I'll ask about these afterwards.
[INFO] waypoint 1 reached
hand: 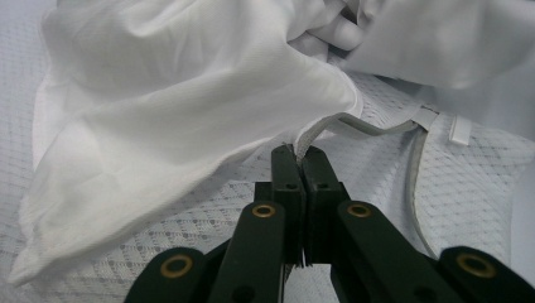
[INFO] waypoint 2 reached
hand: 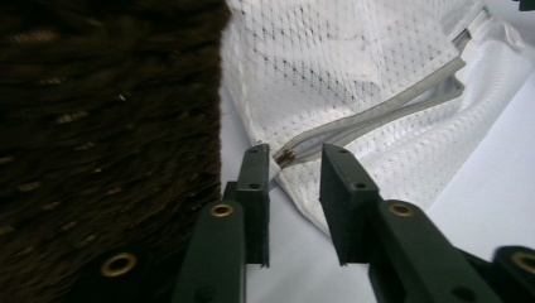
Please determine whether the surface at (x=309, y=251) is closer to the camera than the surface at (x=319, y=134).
Yes
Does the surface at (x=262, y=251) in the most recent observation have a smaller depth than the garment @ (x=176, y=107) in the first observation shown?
Yes
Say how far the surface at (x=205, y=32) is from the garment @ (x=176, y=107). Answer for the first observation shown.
About 4.4 centimeters
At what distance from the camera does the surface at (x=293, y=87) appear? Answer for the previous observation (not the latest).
About 14.2 centimeters
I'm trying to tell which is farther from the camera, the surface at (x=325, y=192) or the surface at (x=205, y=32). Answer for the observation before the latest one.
The surface at (x=205, y=32)
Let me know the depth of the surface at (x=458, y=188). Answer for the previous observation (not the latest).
About 17.5 centimeters
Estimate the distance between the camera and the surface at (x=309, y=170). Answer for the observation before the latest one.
About 8.6 centimeters
